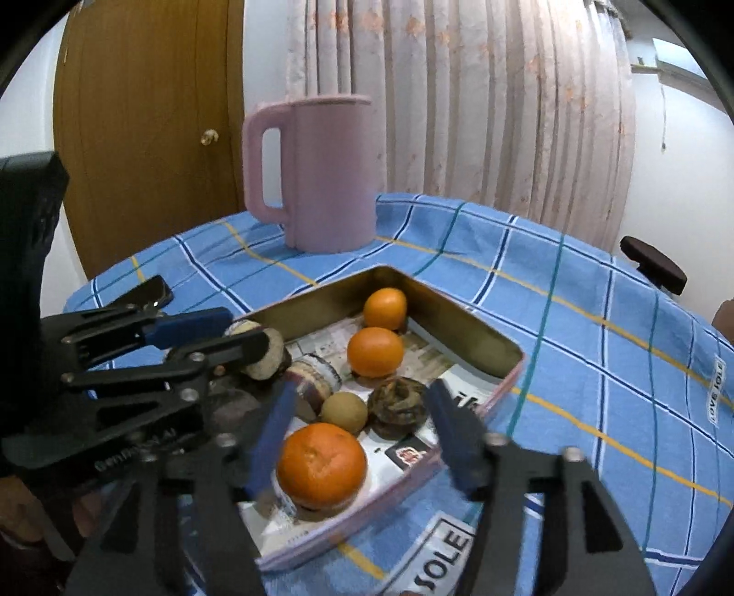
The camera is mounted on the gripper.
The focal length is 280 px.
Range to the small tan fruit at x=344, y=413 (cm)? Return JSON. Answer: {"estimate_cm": 15.2}
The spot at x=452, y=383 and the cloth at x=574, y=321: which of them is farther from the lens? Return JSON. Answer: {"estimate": "cloth at x=574, y=321"}
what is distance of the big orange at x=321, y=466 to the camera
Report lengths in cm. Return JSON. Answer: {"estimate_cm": 11.4}
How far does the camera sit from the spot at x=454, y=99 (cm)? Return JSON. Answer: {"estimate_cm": 84.8}
